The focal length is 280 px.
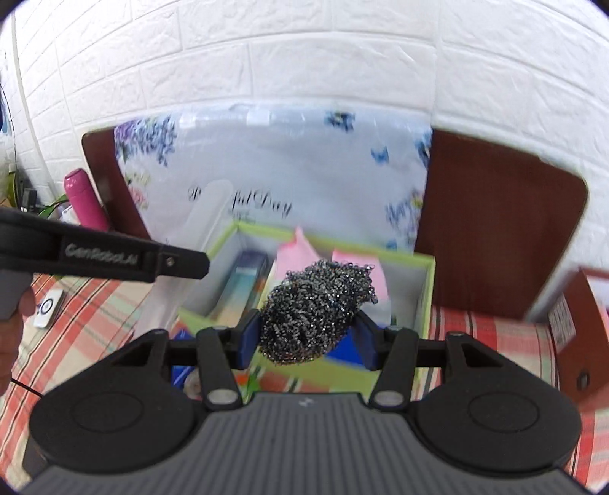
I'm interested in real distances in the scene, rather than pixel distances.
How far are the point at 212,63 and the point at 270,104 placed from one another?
0.096m

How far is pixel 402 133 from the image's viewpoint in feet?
0.820

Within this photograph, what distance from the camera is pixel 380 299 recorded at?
0.311 meters

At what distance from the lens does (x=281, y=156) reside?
31.1cm

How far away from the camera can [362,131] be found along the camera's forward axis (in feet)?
0.864

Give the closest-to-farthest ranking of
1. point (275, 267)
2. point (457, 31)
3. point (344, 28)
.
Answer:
point (457, 31), point (344, 28), point (275, 267)

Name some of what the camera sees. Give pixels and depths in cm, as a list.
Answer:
- pink flask (84,201): 44.9 cm
- steel wool scourer (316,304): 12.5 cm
- bluish carton (243,278): 38.4 cm

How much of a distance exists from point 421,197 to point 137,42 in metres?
0.445

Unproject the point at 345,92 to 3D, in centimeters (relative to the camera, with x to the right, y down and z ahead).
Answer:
(4.1, -16.3, 26.2)

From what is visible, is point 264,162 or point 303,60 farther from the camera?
point 264,162

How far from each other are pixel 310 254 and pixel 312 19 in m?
0.270

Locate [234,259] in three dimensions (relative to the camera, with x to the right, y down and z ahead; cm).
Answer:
(-10.5, 1.6, 40.9)

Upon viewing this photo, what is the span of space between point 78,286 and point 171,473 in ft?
1.986

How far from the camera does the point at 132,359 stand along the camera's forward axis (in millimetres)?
69

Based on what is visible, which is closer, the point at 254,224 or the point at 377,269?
the point at 377,269

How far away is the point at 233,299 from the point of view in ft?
1.192

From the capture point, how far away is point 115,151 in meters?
0.405

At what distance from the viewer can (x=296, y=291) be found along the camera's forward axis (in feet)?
0.429
